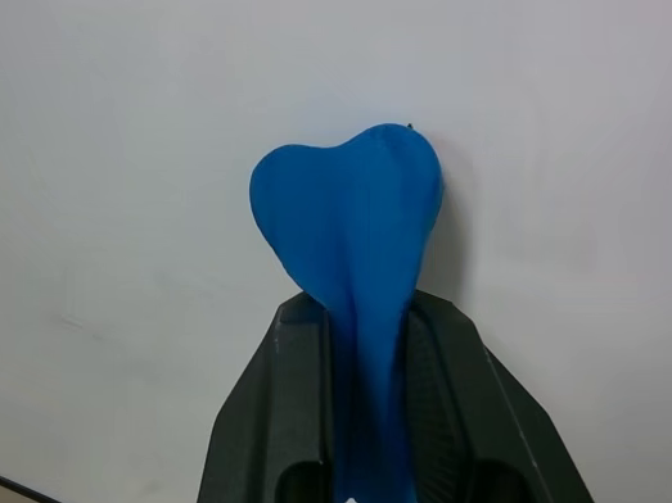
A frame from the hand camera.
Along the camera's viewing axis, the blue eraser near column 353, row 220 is 9.1cm out.
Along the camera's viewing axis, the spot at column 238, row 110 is 10.8cm out.
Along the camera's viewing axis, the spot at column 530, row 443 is 6.5cm out.
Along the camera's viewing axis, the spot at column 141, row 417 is 15.4cm out.
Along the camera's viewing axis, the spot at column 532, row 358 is 11.9cm out.
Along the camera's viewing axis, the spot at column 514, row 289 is 11.3cm out.
